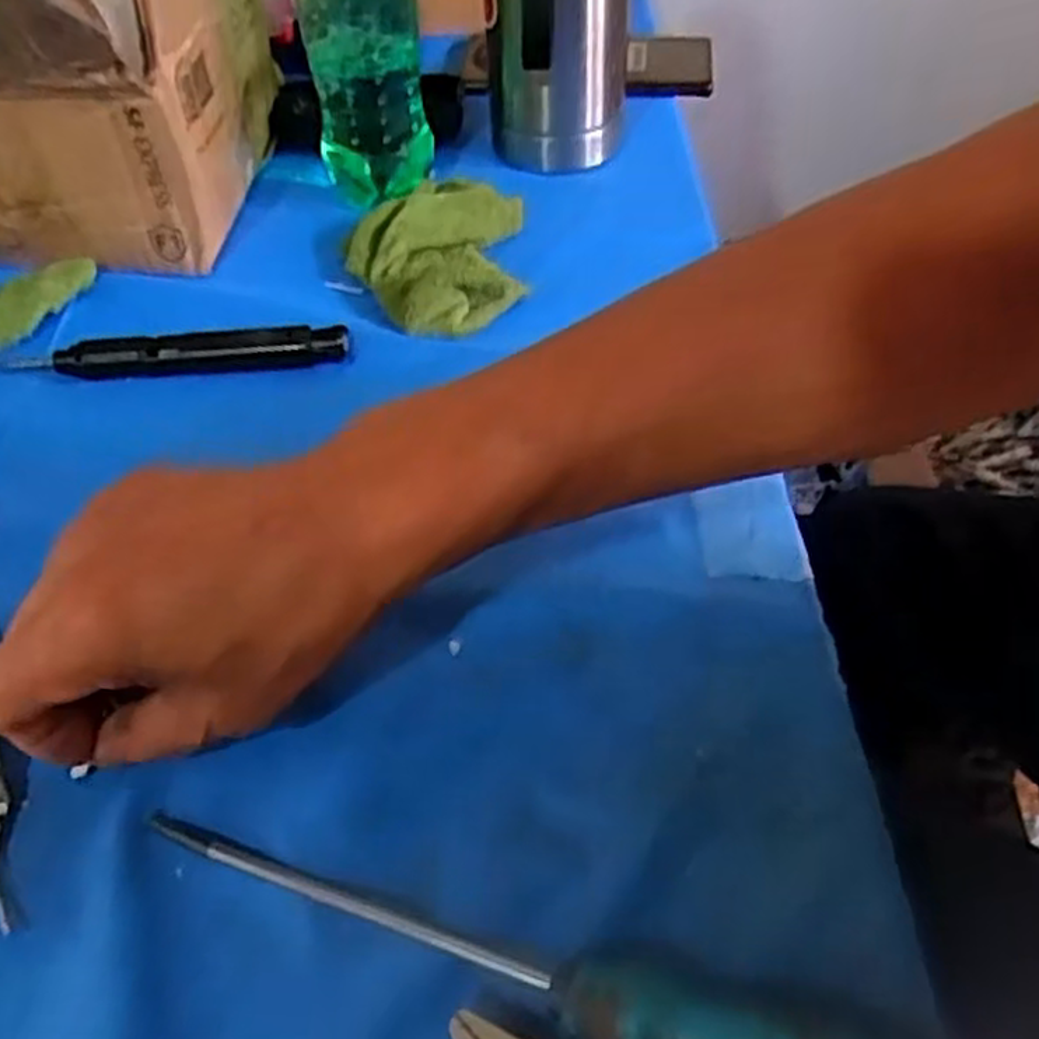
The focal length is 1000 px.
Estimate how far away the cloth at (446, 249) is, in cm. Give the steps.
Edges: (351, 232), (518, 232)
True size: about 8.7 cm
Apparent size = 518 - 351 = 167 px
Distance from the camera = focal length * true size / apparent size = 1000 * 8.7 / 167 = 52.1 cm
